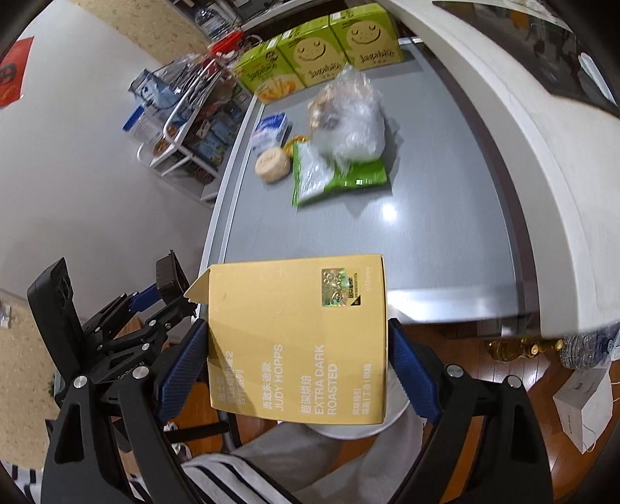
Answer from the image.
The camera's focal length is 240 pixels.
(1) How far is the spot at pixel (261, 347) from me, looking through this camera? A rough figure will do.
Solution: about 0.10 meters
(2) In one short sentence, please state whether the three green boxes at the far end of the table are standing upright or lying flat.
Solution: The three green boxes are standing upright.
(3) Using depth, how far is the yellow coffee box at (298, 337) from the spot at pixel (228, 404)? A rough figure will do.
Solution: about 0.05 meters
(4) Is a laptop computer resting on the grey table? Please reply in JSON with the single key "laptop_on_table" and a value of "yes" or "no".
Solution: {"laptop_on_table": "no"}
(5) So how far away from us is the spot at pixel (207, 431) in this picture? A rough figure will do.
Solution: about 0.75 meters
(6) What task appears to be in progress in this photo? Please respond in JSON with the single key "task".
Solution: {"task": "holding and moving a yellow box with two grippers beside a grey table"}
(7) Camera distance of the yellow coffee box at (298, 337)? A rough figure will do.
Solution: about 0.10 meters
